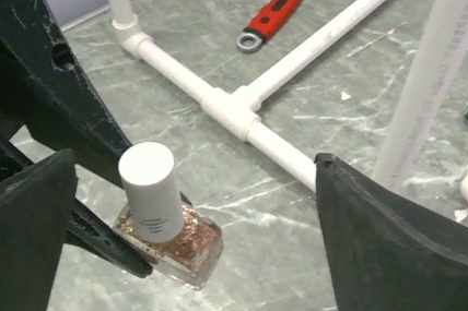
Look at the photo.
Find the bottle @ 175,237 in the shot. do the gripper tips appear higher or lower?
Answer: higher
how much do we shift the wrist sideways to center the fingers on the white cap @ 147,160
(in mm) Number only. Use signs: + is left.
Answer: 11
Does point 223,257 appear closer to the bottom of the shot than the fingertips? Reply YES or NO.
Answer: YES
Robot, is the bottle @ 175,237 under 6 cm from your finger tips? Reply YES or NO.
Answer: YES
